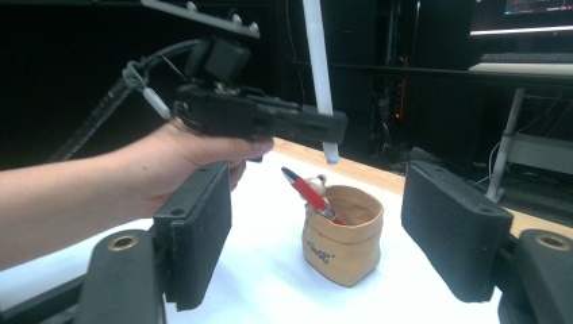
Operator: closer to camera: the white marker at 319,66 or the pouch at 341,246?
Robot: the white marker
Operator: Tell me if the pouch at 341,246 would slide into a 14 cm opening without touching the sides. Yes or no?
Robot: yes
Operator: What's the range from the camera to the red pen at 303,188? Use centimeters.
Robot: 26.5 cm
